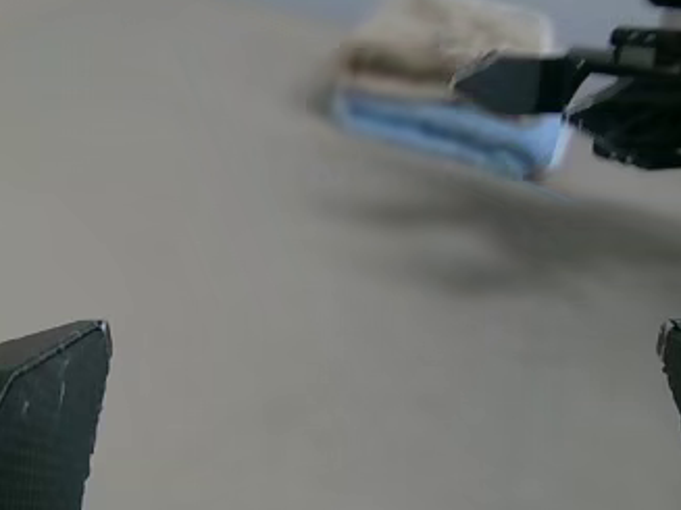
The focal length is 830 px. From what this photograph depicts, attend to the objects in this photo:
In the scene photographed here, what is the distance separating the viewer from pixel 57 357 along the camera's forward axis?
0.08 m

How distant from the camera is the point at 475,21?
1.896ft

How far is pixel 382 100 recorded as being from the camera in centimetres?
59.9

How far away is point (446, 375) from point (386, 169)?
216 mm

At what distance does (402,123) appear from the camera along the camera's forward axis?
1.982 feet

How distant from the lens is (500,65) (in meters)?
0.40

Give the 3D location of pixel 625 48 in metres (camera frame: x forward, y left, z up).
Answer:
(0.403, -0.137, 0.099)

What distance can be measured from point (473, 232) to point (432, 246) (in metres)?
0.04

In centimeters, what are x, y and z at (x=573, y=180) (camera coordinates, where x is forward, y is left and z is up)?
(57.9, -16.1, 5.2)

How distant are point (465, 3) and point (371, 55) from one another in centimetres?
8.5

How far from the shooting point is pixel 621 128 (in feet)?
1.32

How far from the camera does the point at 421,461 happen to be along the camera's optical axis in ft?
0.97

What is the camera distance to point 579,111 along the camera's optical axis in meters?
0.41

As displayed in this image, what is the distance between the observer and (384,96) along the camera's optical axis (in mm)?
597

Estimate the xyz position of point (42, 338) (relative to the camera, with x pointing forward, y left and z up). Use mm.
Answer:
(90, 33, -9)
